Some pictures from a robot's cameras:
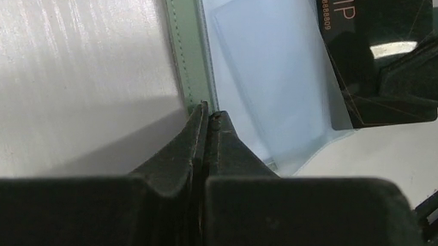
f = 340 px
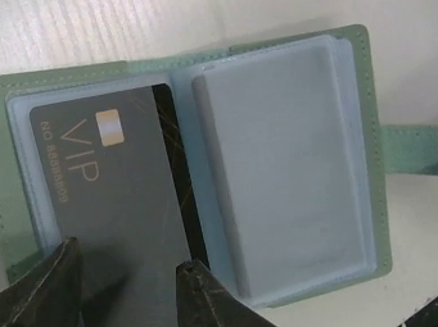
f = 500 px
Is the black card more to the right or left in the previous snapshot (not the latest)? right
